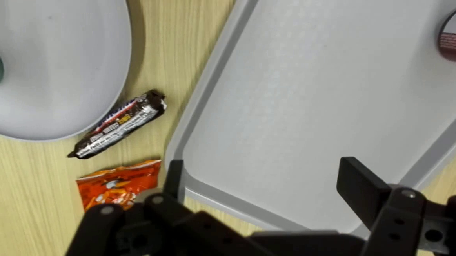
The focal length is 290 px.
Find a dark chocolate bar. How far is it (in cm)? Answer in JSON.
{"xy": [120, 125], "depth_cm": 33.3}
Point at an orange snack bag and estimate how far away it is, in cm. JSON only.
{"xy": [120, 184], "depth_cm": 35.4}
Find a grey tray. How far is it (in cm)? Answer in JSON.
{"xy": [228, 204], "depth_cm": 38.1}
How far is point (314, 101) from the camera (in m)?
0.331
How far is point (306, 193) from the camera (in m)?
0.381
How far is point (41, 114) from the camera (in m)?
0.351
